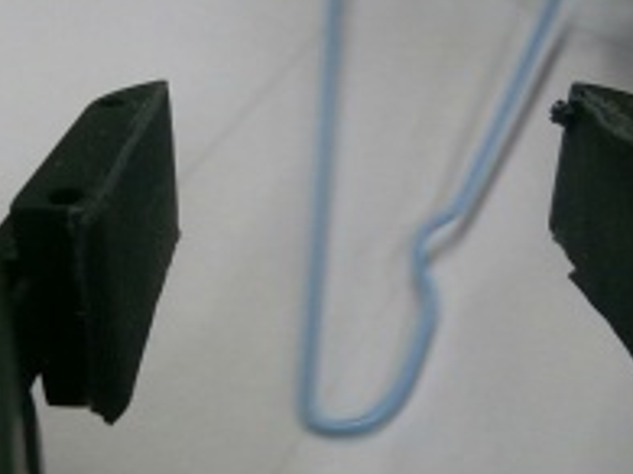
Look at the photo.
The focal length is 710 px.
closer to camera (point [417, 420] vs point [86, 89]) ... point [417, 420]
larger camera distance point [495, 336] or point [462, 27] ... point [462, 27]
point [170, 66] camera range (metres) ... 0.303
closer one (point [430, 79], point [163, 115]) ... point [163, 115]
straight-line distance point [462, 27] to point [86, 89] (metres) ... 0.169
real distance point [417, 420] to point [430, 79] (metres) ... 0.148
